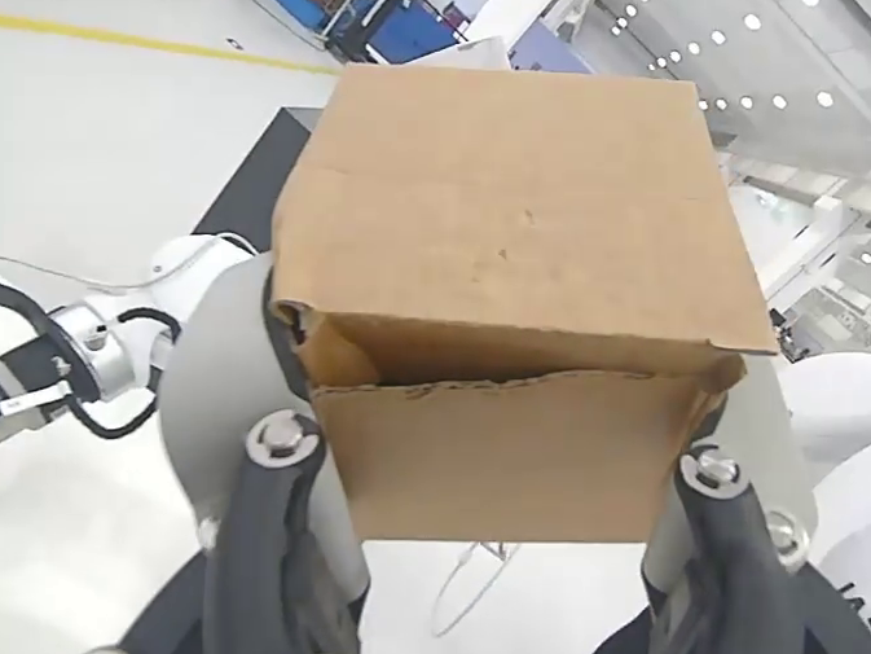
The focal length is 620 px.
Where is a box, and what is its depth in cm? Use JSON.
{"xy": [518, 290], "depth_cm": 10.0}
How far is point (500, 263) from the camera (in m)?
0.104
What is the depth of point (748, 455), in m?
0.096
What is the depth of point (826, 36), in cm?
734.4
